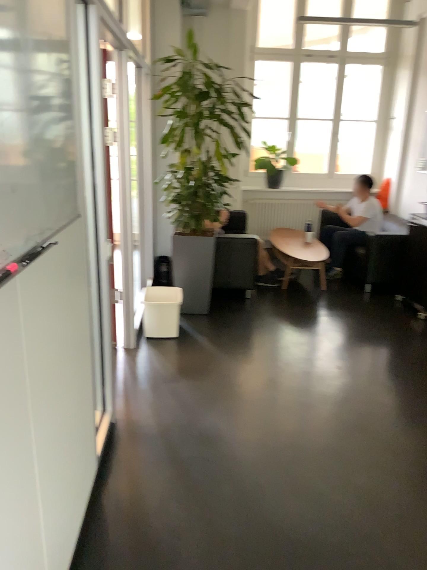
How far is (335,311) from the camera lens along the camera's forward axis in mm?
4562

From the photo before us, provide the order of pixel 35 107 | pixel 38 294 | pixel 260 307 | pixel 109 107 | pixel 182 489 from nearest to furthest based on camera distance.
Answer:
pixel 35 107 < pixel 38 294 < pixel 182 489 < pixel 109 107 < pixel 260 307

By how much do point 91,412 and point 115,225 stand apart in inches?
58.5

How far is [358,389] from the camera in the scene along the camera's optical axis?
3141 mm

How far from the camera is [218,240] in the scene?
4605 mm

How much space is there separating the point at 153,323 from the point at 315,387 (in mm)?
1374

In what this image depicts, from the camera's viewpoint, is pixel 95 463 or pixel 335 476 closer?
pixel 95 463

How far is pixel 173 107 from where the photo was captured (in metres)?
3.90

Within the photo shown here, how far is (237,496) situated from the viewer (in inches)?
85.9

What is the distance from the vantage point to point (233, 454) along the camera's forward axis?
8.11ft

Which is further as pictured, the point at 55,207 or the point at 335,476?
the point at 335,476

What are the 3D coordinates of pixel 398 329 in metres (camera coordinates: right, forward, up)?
(1.65, 4.21, -0.45)

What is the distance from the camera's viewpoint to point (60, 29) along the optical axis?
1302 millimetres

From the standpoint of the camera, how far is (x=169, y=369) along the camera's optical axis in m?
3.35

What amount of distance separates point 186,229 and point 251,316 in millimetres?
994

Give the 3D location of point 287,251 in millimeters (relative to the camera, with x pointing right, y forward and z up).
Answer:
(755, 4816, 276)

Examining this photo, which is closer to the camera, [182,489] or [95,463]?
[95,463]

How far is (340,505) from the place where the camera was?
7.04ft

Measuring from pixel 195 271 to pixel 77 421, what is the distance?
2.49 metres

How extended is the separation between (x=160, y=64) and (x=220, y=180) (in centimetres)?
104

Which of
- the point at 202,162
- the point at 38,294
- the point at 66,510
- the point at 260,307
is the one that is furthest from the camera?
the point at 260,307

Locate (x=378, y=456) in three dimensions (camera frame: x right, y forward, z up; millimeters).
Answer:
(870, 2492, -934)

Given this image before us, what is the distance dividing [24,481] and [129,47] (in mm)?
2711
